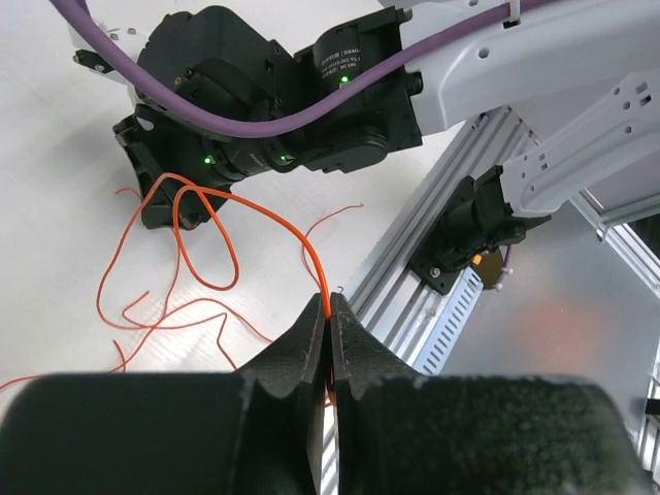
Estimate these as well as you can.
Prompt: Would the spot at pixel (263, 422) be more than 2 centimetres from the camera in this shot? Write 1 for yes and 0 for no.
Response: 1

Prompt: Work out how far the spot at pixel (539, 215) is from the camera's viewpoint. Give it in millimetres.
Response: Around 452 millimetres

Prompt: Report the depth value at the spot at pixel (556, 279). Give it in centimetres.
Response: Around 67 centimetres

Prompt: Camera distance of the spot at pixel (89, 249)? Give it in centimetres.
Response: Around 39 centimetres

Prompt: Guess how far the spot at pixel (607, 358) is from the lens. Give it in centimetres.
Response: Around 67 centimetres

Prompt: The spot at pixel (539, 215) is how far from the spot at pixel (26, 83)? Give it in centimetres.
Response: Around 56 centimetres

